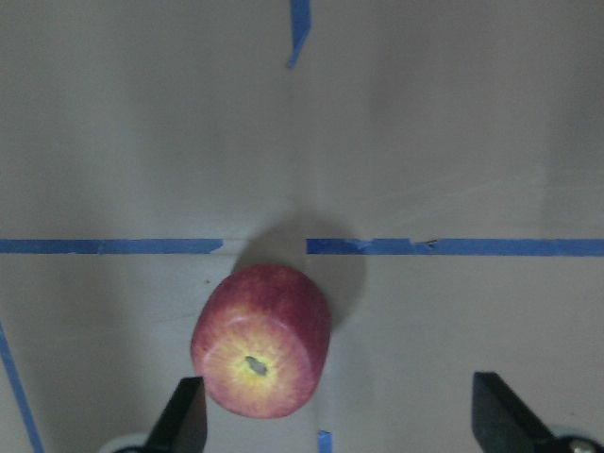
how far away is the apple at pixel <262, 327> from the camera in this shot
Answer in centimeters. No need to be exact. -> Approximately 21cm.
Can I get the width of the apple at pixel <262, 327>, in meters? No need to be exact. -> Approximately 0.07m.
